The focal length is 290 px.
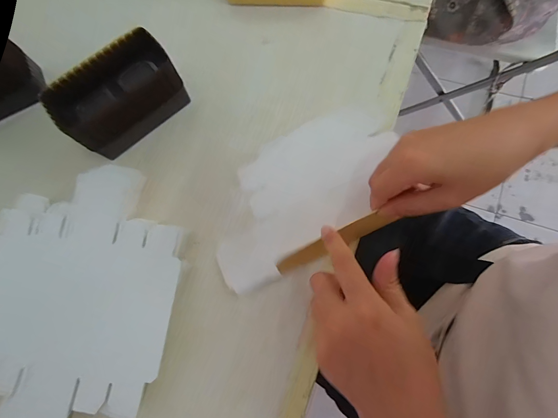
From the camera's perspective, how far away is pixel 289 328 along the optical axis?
0.849 feet

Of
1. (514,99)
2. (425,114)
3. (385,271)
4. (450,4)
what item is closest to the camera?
(385,271)

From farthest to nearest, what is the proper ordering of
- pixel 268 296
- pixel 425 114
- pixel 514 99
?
pixel 514 99 > pixel 425 114 > pixel 268 296

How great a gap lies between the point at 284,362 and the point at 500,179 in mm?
218

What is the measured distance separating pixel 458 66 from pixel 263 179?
110.0 centimetres

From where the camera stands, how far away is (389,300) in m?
0.204

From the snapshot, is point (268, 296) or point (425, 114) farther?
point (425, 114)

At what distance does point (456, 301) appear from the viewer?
1.141 ft

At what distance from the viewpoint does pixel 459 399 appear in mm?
250

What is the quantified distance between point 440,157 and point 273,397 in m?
0.231

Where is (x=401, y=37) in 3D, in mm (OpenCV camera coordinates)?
(133, -187, 319)

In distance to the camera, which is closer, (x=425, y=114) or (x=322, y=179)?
(x=322, y=179)

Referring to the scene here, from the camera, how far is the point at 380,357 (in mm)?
178

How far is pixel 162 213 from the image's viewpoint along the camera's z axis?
0.950 ft

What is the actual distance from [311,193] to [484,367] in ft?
0.667

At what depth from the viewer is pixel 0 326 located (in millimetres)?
255

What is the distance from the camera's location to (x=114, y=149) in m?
0.300

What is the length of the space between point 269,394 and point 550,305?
0.220m

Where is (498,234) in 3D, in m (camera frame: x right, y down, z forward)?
(0.296, 0.035, 0.397)

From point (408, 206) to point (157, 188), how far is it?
0.766 feet

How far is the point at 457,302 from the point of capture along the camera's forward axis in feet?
1.132

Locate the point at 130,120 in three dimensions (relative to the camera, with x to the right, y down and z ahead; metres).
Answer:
(-0.143, -0.086, 0.284)
